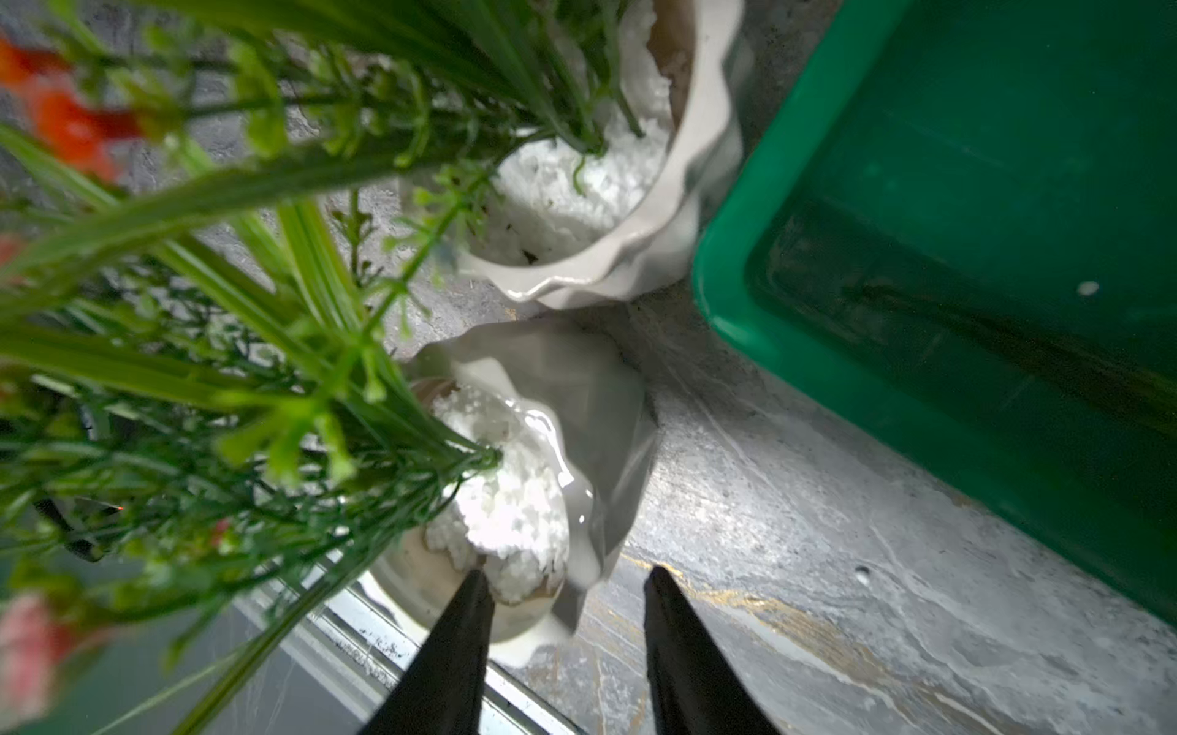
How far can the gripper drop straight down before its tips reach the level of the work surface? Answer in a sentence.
The fingertips are 3 inches off the work surface.
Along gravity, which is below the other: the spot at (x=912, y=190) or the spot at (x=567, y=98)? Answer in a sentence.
The one that's lower is the spot at (x=912, y=190).
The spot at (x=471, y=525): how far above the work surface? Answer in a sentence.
Measured up from the work surface, the spot at (x=471, y=525) is at 2 inches.
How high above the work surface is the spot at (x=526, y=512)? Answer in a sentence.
Measured up from the work surface, the spot at (x=526, y=512) is at 2 inches.
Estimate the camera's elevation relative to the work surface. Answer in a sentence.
The camera is 7 inches above the work surface.
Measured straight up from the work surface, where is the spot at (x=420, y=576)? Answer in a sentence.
Relative to the work surface, the height of the spot at (x=420, y=576) is 3 inches.
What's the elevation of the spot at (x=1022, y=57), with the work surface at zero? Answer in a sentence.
The spot at (x=1022, y=57) is 0 inches above the work surface.
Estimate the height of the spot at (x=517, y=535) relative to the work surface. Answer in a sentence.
Relative to the work surface, the height of the spot at (x=517, y=535) is 2 inches.
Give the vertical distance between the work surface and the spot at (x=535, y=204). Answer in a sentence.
Relative to the work surface, the height of the spot at (x=535, y=204) is 2 inches.
